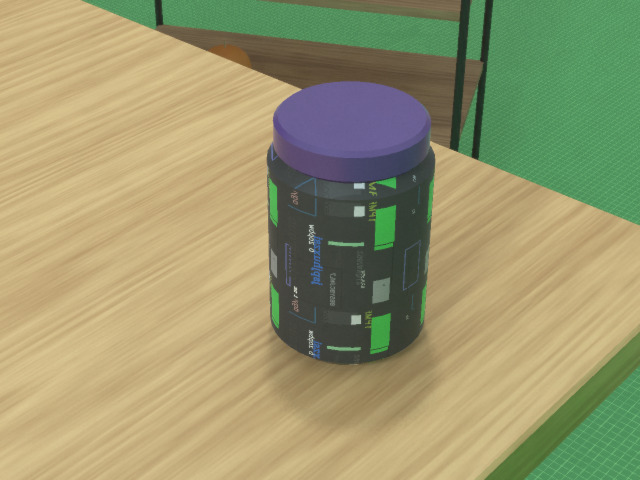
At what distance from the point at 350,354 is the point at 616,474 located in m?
0.93

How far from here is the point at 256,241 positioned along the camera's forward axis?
618 millimetres

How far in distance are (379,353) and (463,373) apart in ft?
0.13

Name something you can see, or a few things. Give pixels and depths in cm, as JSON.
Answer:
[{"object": "jar", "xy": [349, 221], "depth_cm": 48.5}]

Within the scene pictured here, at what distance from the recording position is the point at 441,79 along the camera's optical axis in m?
1.75

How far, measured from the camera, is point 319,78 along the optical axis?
1750 mm

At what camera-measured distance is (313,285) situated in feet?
1.67

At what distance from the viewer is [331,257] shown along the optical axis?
49.6 centimetres

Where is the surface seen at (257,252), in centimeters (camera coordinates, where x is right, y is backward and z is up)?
(-3.2, -60.9, -0.6)

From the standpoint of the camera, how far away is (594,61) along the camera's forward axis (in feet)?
7.51

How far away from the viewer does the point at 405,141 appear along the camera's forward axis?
47.9 centimetres

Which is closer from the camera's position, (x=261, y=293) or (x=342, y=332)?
(x=342, y=332)

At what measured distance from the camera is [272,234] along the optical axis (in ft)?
1.70

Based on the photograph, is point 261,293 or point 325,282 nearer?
point 325,282

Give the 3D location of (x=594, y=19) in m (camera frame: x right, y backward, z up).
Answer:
(0.569, -2.458, 0.457)

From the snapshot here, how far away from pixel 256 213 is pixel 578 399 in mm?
205

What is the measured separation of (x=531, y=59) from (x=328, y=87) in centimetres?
184.3

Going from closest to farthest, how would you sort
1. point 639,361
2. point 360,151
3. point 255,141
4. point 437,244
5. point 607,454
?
1. point 360,151
2. point 639,361
3. point 437,244
4. point 255,141
5. point 607,454
